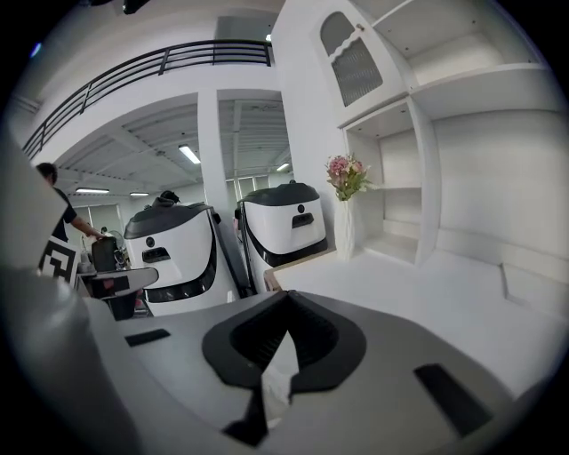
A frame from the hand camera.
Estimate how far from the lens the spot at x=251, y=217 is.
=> ~83.2 centimetres.
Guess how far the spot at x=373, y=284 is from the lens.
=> ~30.9 centimetres.
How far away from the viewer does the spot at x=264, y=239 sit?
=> ~78.9 centimetres.
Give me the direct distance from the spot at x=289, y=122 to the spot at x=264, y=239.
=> ~134.1 centimetres.
